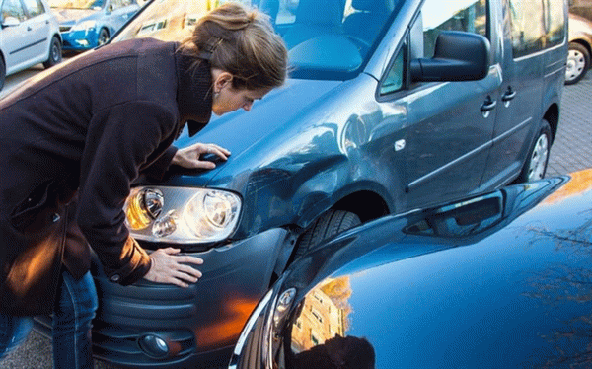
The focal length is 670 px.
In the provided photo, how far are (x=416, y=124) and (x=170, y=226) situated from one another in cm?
127

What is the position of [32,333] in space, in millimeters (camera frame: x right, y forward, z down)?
(-1203, 3059, 682)

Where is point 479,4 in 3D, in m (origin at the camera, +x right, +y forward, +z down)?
(1.01, 3.70, -0.99)

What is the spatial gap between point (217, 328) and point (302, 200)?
535mm

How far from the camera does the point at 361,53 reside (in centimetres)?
288

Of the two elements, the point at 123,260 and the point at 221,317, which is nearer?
the point at 123,260

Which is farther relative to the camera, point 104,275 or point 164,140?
point 104,275

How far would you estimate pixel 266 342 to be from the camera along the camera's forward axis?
71.0 inches

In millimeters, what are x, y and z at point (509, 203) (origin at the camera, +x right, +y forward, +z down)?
(730, 2291, 66)

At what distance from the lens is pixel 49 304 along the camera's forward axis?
1.97m

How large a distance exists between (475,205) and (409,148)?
0.67 m

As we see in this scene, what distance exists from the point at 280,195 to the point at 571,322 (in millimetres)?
1095

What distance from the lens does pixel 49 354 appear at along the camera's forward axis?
115 inches

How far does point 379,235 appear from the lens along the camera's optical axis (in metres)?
2.20

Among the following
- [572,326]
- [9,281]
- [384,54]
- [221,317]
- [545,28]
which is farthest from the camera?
[545,28]

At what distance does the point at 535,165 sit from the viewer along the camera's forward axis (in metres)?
4.69

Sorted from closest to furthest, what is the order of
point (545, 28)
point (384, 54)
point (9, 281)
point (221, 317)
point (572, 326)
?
1. point (572, 326)
2. point (9, 281)
3. point (221, 317)
4. point (384, 54)
5. point (545, 28)

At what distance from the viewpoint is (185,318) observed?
7.27ft

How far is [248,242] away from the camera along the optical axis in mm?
2230

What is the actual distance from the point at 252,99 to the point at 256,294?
73cm

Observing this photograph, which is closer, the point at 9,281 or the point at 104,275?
the point at 9,281

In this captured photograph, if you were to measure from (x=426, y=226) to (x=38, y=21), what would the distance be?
10.4 m

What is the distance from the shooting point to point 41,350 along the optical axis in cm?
296
